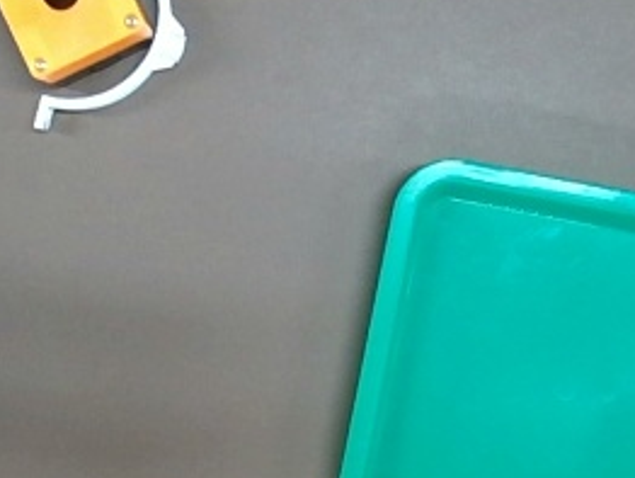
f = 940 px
Camera distance of pixel (233, 229)?
approx. 599 mm

What is the depth value of pixel (103, 302)?
approx. 599 mm

Distance from camera to pixel (379, 440): does it exceed 400 mm? Reply YES or NO.
YES

Camera-to-pixel (3, 447) range?
approx. 603 mm

Estimate the camera's range to pixel (517, 6).
approx. 595 mm

